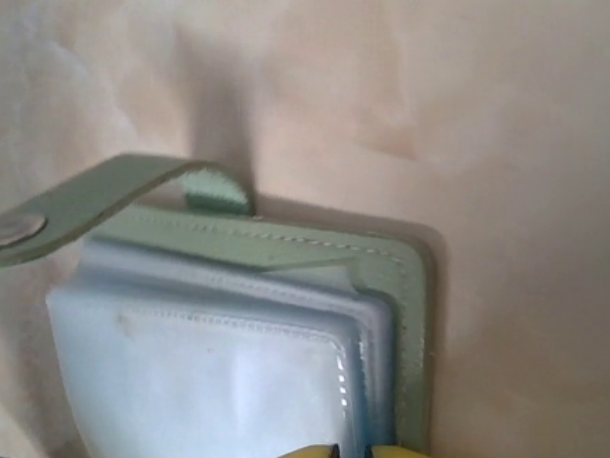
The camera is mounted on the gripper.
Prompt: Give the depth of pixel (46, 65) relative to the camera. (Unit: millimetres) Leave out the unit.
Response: 165

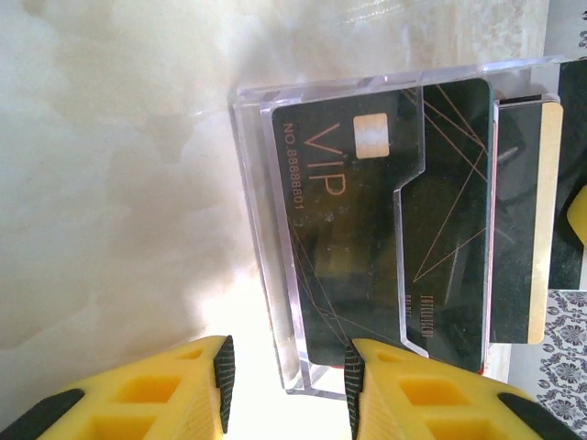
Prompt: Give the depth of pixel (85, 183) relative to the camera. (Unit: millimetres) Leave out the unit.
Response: 74

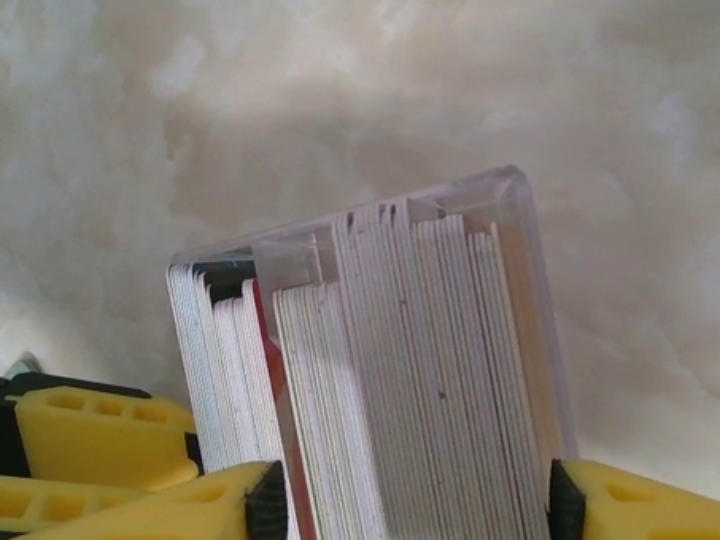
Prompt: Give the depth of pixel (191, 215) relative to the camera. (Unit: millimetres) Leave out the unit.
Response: 220

